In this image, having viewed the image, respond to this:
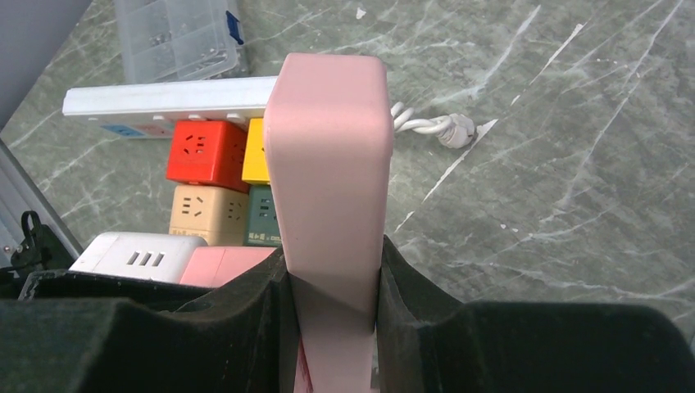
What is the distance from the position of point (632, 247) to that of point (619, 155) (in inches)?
3.08

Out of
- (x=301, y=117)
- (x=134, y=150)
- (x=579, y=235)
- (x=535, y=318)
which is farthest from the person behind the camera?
(x=134, y=150)

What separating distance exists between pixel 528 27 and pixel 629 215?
0.190 m

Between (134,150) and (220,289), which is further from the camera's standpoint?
(134,150)

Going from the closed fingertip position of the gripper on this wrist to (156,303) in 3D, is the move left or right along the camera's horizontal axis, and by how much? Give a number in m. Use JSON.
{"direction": "left", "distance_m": 0.066}

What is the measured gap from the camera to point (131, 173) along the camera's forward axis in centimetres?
43.6

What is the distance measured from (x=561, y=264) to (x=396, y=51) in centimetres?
25.3

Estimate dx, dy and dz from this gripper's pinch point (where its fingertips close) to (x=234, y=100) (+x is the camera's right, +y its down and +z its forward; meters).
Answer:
(-0.099, -0.102, 0.164)

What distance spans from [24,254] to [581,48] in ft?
2.229

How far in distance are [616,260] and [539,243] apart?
61 millimetres

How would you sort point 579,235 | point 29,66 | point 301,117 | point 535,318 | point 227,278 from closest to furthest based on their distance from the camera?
1. point 535,318
2. point 301,117
3. point 227,278
4. point 579,235
5. point 29,66

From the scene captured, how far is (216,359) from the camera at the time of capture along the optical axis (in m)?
0.052

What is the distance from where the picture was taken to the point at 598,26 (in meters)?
0.313

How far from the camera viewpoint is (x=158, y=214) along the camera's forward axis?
421 mm

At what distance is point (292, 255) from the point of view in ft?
0.326

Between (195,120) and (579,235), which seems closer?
(579,235)

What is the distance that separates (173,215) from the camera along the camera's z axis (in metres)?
0.346

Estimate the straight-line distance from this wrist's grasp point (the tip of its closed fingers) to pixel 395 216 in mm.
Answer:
204

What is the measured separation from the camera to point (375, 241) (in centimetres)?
9.6

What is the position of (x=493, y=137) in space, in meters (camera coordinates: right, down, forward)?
(0.130, -0.054, 0.330)

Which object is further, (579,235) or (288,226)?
(579,235)

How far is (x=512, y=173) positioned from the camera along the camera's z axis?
323 millimetres

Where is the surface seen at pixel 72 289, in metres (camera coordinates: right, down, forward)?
(-0.091, 0.030, 0.113)

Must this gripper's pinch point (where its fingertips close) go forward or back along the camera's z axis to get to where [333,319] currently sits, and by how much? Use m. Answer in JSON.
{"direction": "back", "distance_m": 0.030}

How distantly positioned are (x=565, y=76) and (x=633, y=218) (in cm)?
13.5

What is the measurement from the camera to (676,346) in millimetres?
31

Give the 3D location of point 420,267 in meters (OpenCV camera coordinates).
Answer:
(0.064, 0.069, 0.338)
